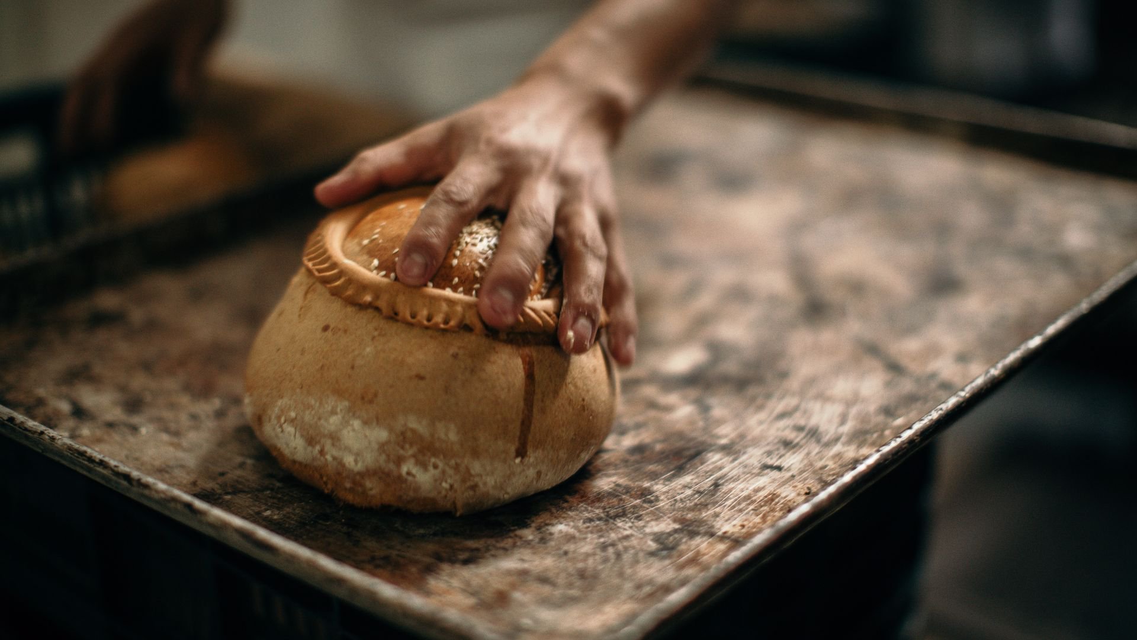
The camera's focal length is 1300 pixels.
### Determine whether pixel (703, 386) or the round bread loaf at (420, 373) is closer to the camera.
The round bread loaf at (420, 373)

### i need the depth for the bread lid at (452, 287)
681 millimetres

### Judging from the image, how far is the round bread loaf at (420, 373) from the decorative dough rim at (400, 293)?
43 millimetres

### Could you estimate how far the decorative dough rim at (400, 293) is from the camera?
670 millimetres

